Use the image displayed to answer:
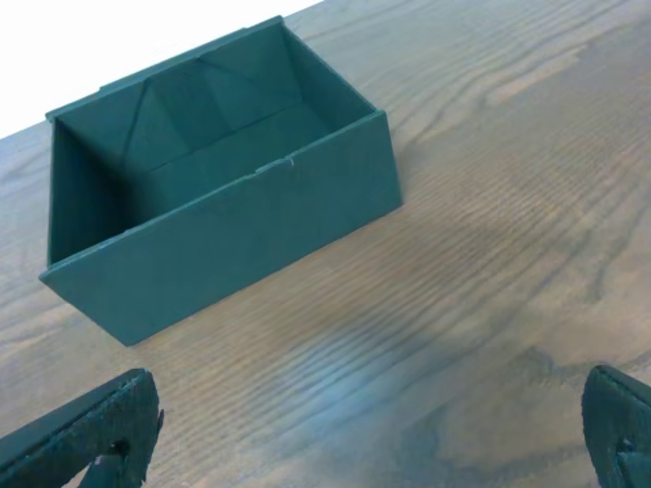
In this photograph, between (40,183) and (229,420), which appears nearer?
(229,420)

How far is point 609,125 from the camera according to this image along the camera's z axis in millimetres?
301

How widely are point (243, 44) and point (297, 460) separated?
310mm

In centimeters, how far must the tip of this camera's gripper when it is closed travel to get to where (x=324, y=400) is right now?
14.2

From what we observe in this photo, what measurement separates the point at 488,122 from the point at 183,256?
247 mm

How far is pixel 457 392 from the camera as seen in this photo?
0.213m

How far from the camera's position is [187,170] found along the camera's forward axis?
1.290 ft

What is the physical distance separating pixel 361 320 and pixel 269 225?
0.256 feet

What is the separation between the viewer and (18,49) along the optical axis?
0.515 m

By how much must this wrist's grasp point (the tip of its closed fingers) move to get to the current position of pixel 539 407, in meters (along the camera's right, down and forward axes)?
(0.092, 0.042, 0.103)

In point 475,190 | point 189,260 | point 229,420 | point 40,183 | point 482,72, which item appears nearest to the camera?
point 229,420

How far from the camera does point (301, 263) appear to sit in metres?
0.294

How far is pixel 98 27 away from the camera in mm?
527

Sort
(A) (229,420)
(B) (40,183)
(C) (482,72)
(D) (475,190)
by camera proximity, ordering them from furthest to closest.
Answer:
(B) (40,183) → (C) (482,72) → (D) (475,190) → (A) (229,420)

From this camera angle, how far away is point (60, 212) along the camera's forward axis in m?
0.273

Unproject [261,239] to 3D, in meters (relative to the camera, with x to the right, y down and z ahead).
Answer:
(-0.038, -0.003, 0.271)

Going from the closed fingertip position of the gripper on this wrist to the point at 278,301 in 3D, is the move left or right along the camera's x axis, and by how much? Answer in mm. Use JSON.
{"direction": "left", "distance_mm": 37}

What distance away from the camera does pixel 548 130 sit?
31.4cm

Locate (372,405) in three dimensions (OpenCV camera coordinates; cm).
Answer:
(2.4, 8.2, 22.0)

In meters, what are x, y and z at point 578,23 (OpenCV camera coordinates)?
(0.241, -0.211, 0.396)

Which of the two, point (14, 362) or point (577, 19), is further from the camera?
point (577, 19)

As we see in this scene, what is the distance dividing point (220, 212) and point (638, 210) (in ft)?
0.807

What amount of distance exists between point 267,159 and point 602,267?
263 millimetres

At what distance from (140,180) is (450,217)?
0.274 m

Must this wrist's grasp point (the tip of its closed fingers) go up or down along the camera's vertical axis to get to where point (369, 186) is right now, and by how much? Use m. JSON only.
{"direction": "up", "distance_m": 0.071}

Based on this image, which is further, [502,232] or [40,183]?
[40,183]

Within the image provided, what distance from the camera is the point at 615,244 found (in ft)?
0.788
